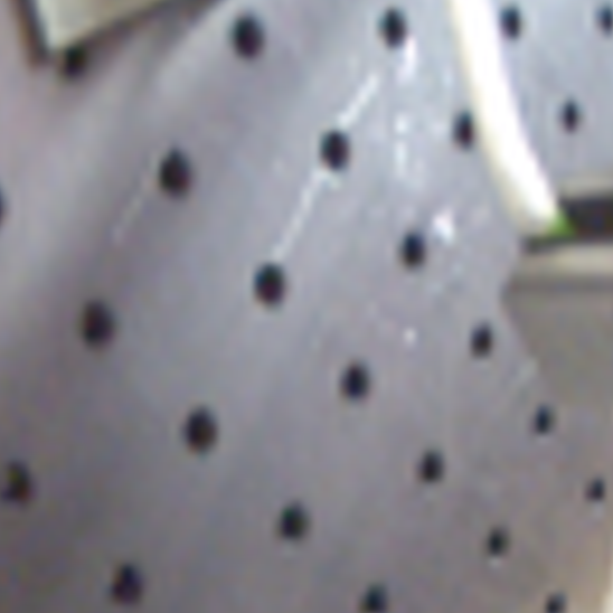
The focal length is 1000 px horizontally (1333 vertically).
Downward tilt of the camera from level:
56°
